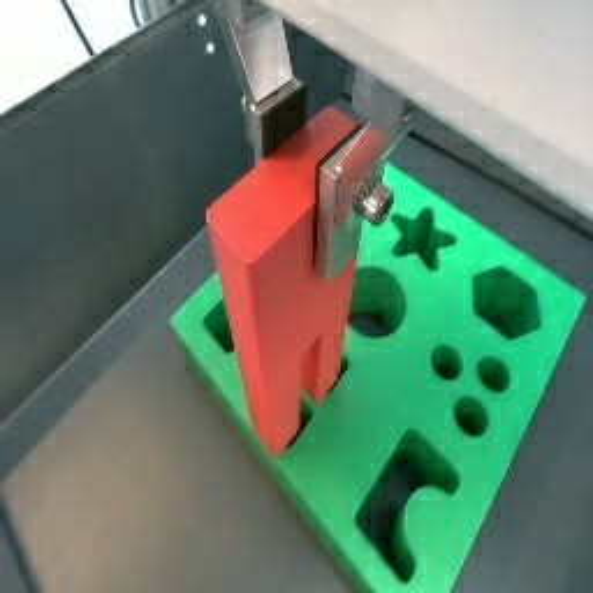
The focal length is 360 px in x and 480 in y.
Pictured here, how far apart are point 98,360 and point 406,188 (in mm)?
307

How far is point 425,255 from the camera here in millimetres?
336

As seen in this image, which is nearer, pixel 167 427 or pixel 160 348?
pixel 167 427

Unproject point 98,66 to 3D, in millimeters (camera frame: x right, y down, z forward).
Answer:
(-154, -139, 288)

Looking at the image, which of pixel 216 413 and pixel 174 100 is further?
pixel 174 100

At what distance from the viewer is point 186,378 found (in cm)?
31.5

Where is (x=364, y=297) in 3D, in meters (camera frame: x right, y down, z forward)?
(0.066, 0.001, 0.319)

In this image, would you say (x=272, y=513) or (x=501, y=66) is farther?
(x=272, y=513)

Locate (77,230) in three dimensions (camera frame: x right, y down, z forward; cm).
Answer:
(-18.1, -4.2, 30.6)

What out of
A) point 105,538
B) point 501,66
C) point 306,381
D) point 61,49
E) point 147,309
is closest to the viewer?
point 501,66

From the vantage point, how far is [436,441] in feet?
0.754

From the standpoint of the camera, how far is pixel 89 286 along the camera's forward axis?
0.325 m

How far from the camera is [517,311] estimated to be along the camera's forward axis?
0.974 feet

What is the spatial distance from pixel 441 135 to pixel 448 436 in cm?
30.0

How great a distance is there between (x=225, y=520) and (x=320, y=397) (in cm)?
10.0

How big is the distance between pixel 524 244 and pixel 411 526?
26.6cm

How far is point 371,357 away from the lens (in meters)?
0.259

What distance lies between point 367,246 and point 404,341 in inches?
2.88

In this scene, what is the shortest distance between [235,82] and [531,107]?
0.359 m

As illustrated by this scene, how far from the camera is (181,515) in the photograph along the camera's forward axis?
0.868 ft

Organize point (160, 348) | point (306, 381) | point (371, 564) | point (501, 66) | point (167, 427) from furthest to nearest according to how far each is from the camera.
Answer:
1. point (160, 348)
2. point (167, 427)
3. point (306, 381)
4. point (371, 564)
5. point (501, 66)

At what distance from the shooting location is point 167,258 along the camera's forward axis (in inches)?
14.73

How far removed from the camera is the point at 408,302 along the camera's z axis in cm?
27.9
